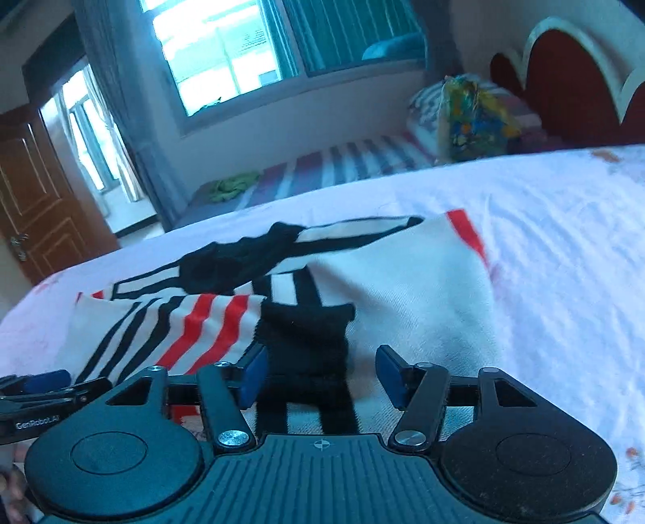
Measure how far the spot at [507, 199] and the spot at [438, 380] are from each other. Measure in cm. 29 centimeters.
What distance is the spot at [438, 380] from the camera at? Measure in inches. 3 inches.
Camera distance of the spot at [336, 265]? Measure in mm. 237 millimeters.
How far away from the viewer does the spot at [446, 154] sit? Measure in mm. 1073 millimeters.
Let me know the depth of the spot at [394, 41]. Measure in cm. 141 centimeters.
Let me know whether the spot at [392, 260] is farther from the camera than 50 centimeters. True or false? False.
